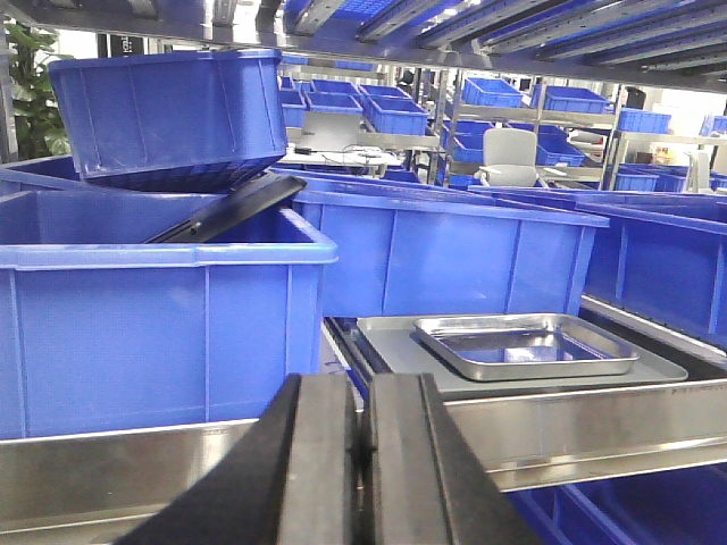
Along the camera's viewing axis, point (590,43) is 1207 millimeters out.
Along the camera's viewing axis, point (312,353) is 521 millimeters out.
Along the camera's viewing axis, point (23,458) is 442 millimeters out.
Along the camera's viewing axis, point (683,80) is 1511 millimeters out.
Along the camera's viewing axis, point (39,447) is 444 millimeters out.
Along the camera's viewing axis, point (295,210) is 743 millimeters out.
